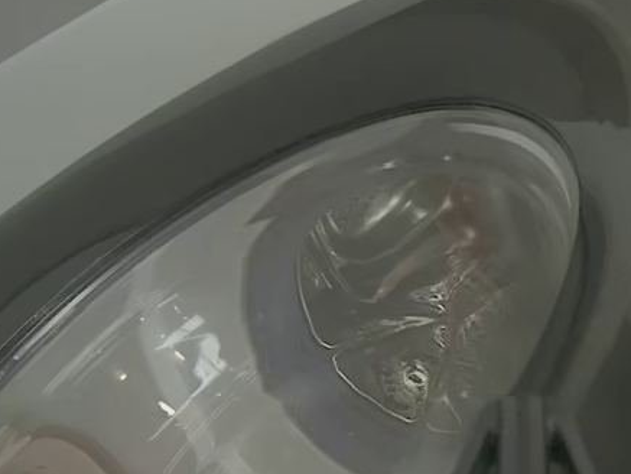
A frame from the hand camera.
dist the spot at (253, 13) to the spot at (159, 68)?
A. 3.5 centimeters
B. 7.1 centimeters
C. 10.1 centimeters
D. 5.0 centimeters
B

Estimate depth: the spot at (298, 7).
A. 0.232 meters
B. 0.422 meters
B

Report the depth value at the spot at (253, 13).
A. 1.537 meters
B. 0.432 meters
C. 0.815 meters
B

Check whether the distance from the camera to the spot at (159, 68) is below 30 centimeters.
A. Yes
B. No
B

